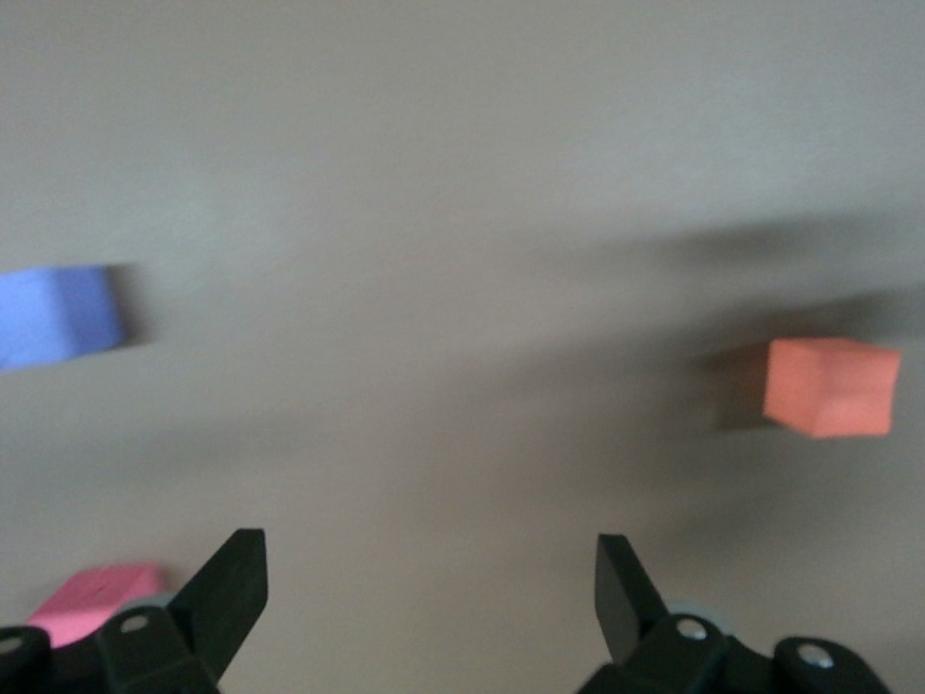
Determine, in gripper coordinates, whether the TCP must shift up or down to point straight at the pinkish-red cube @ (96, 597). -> down
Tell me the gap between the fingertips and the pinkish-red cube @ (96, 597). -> approx. 38.5 cm
